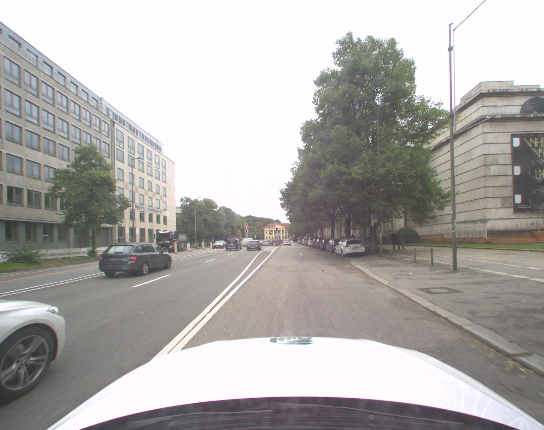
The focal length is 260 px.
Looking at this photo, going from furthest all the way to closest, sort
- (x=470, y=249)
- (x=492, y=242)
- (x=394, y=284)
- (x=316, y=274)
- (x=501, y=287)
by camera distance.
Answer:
1. (x=492, y=242)
2. (x=470, y=249)
3. (x=316, y=274)
4. (x=394, y=284)
5. (x=501, y=287)

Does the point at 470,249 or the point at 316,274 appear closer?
the point at 316,274

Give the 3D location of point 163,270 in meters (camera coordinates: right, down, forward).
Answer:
(-5.45, 2.80, 13.37)

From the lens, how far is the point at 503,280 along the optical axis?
7.05m

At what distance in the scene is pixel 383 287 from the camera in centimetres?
746

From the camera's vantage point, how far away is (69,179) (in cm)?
2779

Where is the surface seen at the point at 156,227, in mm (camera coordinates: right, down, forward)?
(-22997, 2654, 53751)

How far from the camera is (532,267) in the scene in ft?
28.8

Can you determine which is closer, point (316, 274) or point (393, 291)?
point (393, 291)

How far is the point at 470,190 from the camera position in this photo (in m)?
27.9

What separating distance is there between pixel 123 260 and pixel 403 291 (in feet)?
32.3

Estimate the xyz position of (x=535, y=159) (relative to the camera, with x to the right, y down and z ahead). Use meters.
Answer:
(26.57, -5.49, 25.37)

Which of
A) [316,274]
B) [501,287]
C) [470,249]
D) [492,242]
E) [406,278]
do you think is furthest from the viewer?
[492,242]

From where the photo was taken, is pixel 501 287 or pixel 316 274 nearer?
pixel 501 287

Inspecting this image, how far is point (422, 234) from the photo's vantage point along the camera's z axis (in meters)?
36.7

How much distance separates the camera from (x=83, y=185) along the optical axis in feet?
92.8

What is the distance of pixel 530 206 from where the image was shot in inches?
983

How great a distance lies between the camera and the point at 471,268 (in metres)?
9.54

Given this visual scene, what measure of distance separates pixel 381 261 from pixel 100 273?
42.6 ft

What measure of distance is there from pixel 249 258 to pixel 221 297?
1400 centimetres

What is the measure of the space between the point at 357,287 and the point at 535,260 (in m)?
8.81

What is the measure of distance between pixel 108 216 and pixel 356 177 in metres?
26.6

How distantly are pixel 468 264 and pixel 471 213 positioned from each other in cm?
2197
